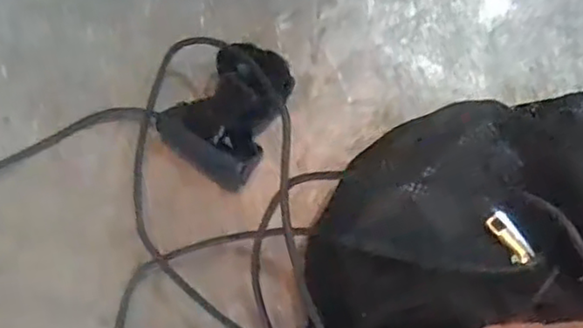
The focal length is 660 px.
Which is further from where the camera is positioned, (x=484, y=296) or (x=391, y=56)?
(x=391, y=56)

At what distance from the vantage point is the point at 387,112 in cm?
48.0

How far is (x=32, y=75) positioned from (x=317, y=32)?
208mm

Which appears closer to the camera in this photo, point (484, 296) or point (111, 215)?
point (484, 296)

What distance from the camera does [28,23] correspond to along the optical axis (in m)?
0.484

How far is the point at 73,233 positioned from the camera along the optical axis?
45.5cm

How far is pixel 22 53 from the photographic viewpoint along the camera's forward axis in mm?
481

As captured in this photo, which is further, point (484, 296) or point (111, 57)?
point (111, 57)

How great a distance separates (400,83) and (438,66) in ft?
0.100

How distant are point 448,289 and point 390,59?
0.178 m

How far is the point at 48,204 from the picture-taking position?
45.5cm

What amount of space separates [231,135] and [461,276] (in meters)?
0.169

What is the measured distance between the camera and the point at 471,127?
1.423 feet

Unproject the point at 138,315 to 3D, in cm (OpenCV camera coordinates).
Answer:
(-10.4, 10.3, 44.9)

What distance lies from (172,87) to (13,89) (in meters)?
0.113

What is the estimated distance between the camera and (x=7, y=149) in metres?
0.462

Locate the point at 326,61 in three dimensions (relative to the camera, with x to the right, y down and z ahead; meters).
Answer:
(0.026, -0.074, 0.482)

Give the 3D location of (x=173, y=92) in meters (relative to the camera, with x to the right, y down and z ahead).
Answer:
(-0.086, -0.051, 0.480)

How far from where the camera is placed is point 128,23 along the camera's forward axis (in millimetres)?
486

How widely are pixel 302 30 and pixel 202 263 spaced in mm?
181

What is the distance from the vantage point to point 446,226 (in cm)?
40.5
